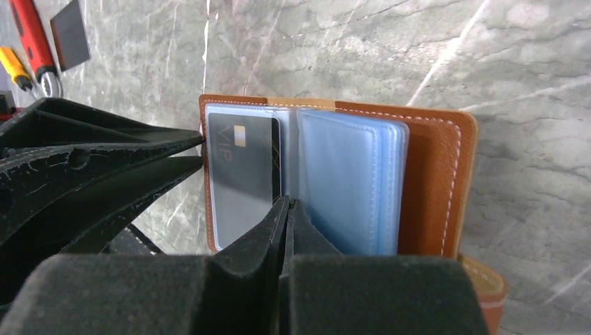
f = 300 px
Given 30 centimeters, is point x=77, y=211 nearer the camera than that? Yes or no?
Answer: Yes.
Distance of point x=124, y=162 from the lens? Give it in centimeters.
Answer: It's about 14.0 centimeters away.
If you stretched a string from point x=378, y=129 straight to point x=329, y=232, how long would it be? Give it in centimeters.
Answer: roughly 4.8 centimeters
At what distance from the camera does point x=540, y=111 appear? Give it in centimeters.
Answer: Its depth is about 9.2 centimeters.
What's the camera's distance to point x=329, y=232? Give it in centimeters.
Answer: It's about 11.9 centimeters away.
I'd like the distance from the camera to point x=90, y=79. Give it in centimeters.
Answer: 28.9 centimeters or so.
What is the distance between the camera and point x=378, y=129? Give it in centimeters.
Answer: Approximately 9.1 centimeters.
